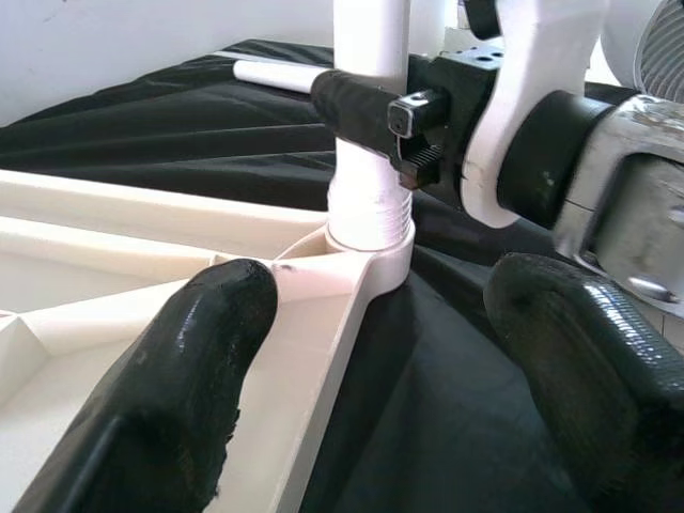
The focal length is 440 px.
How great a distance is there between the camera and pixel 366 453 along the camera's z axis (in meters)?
0.20

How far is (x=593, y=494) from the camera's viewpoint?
65 mm

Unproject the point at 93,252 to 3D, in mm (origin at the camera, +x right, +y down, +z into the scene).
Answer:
(-155, -2, 264)

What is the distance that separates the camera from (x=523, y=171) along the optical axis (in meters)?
0.14

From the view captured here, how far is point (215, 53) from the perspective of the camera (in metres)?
0.71

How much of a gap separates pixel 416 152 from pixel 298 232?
0.469ft

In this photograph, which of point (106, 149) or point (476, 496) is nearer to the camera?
point (476, 496)

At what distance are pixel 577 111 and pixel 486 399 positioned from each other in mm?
141

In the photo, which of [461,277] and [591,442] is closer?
[591,442]

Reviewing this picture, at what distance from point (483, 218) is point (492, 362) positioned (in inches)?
3.95

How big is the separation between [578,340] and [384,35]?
0.15 metres

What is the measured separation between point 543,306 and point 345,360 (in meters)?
0.16

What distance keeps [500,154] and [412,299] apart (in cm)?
14.2

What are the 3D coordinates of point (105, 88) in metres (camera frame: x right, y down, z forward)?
(-0.317, -0.223, 0.568)

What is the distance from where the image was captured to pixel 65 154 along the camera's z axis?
18.03 inches

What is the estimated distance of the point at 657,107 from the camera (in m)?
0.12

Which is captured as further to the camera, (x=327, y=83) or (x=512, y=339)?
(x=327, y=83)

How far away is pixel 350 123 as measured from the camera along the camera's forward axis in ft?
0.62

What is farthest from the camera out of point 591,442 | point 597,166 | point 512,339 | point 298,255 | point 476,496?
point 298,255

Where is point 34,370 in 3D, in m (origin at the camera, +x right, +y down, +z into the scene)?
(-0.163, 0.060, 0.225)

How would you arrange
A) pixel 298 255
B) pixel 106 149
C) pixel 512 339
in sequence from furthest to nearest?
pixel 106 149, pixel 298 255, pixel 512 339

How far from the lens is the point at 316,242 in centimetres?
26.2

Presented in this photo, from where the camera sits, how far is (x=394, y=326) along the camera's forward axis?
25.5 cm
